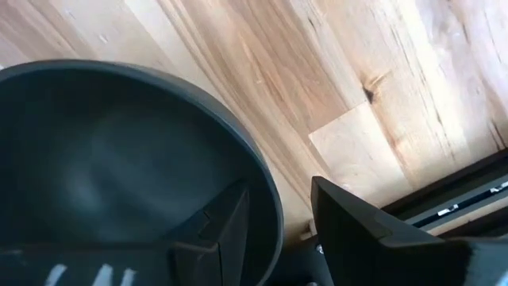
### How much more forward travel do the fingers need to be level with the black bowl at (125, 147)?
0.050 meters.

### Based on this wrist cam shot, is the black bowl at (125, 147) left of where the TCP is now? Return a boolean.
True

